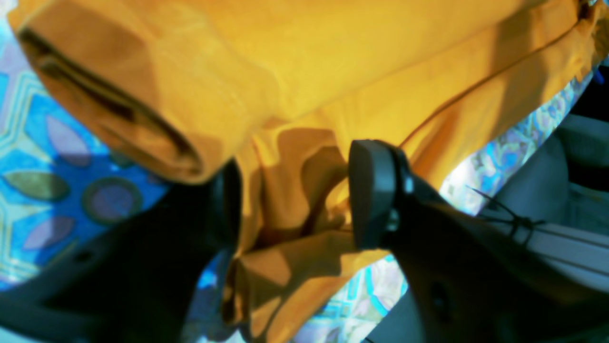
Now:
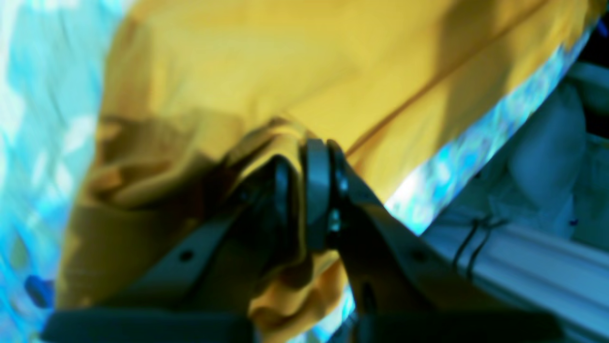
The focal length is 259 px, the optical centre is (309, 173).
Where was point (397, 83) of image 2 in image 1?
[468, 64]
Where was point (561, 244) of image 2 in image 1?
[604, 243]
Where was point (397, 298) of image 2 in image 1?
on the gripper
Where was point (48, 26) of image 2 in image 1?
out of view
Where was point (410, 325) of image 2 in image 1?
on the gripper
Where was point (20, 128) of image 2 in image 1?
out of view
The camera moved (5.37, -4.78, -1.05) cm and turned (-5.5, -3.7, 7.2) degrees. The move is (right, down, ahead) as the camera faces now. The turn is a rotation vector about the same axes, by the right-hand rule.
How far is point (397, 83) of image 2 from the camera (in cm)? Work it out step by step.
In image 1: (468, 64)
Lens distortion: small
With the camera's turn undone = (468, 64) rotated by (5.5, 3.7, -7.2) degrees = (483, 5)
Shift in x = 483 - 397 = 86 px
Pixels from centre = 483 - 309 = 174 px
Depth = (focal length · move right - pixels from centre · move ahead) / shift = (259 · 5.37 - 174 · (-1.05)) / 86 = (1390.83 - (-182.7)) / 86 = 1573.53 / 86 = 18.3 cm
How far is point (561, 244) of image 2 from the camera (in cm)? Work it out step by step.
In image 1: (604, 243)
Lens distortion: too large to triangulate
Depth ≈ 19.3 cm
